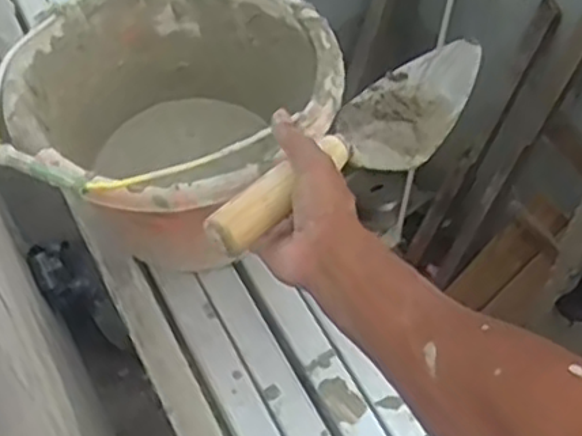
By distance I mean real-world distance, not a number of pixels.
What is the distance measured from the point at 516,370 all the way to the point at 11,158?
41.2 centimetres

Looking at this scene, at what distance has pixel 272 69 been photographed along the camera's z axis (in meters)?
0.845

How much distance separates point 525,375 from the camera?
0.377m

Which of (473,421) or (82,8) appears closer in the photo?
(473,421)

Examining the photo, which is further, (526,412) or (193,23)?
(193,23)

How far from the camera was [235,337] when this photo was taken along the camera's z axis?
78.7cm

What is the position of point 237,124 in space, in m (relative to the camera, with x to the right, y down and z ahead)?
(-0.058, -0.102, 0.885)

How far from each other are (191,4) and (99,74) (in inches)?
4.52

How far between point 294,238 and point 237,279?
293 millimetres

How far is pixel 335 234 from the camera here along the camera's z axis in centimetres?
51.7

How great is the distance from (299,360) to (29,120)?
32.6cm

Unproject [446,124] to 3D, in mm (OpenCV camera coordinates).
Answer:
(128, -77, 661)

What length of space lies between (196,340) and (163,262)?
9.4 cm

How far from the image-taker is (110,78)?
836 mm

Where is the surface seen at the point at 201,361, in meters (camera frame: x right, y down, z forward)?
(-0.085, 0.138, 0.773)

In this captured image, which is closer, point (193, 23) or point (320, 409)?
point (320, 409)

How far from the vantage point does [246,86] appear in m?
0.877

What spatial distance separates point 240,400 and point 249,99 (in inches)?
13.13

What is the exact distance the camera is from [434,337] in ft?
1.405

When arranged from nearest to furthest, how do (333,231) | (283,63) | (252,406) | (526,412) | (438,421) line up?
(526,412)
(438,421)
(333,231)
(252,406)
(283,63)

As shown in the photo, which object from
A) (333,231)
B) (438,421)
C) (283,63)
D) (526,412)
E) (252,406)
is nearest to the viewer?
(526,412)

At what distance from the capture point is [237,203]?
556 mm

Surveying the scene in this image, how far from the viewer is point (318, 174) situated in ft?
1.804
